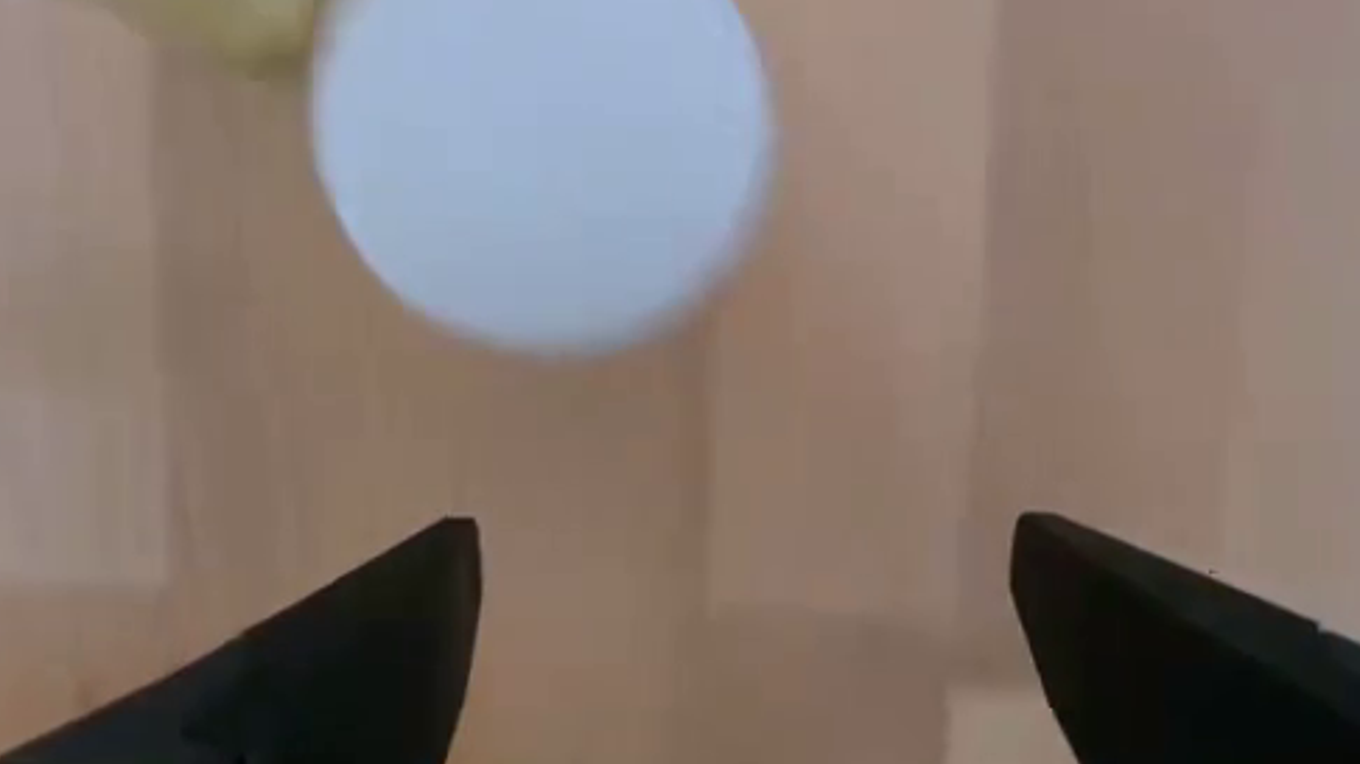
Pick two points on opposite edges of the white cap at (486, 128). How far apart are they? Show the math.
Actual span ≈ 4.6 cm
Edge pixels: (314, 128), (773, 128)
Span in the image = 773 - 314 = 459 px
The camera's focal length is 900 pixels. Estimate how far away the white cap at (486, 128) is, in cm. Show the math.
Distance from the camera = focal length × actual span / span in the image = 900 × 4.6 / 459 = 9.0 cm
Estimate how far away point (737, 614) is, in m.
0.17
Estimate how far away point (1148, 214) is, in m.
0.16
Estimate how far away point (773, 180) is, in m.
0.15
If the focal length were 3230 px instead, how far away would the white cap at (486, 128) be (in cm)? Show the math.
Distance from the camera = focal length × actual span / span in the image = 3230 × 4.6 / 459 = 32.4 cm
